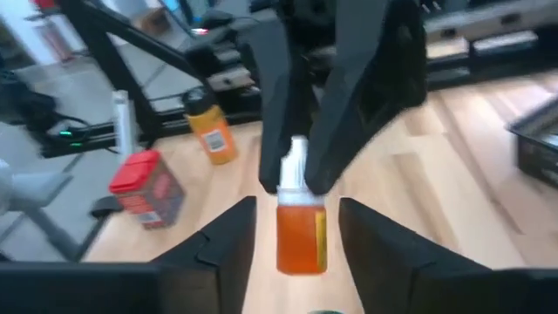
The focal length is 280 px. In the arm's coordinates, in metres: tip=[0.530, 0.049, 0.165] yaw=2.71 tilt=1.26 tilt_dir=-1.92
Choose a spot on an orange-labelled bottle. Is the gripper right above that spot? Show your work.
Orange-labelled bottle: at (301, 209)
Going straight down, the gripper lands at: (304, 206)
Gap right in the picture ≈ 0.001 m
Gap up in the picture ≈ -0.009 m
Picture right, in the arm's axes = (cos(yaw), sin(yaw)) = (cos(2.71), sin(2.71)) = (-0.908, 0.418)
Picture up, in the arm's axes = (-sin(yaw), cos(yaw)) = (-0.418, -0.908)
Move = gap right × picture right + gap up × picture up = 0.001 × (-0.908, 0.418) + (-0.009) × (-0.418, -0.908) = (0.003, 0.009) m
Goal = tip + move = (0.530, 0.049) + (0.003, 0.009) = (0.533, 0.058) m
Length of the move = √(0.003² + 0.009²) = 0.009 m
Lined up (within 0.02 m)? 0.009 < 0.02, so yes
